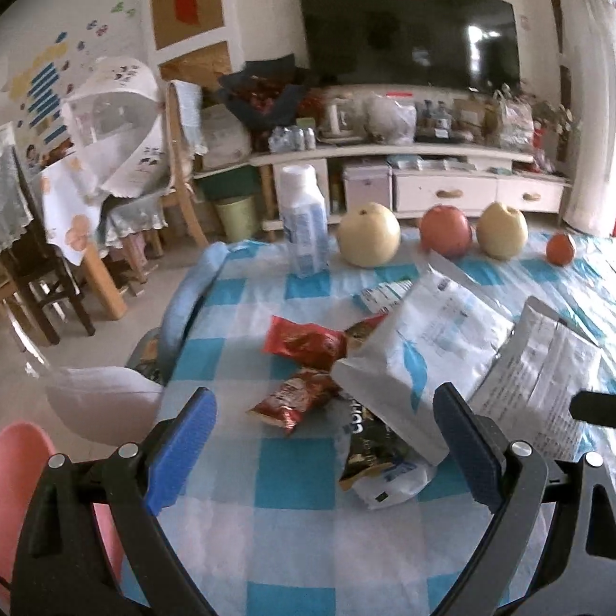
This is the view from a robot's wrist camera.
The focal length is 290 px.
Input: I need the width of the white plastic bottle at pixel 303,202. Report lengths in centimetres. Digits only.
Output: 5.0
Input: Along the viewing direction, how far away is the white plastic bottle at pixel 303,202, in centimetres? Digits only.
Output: 30.7
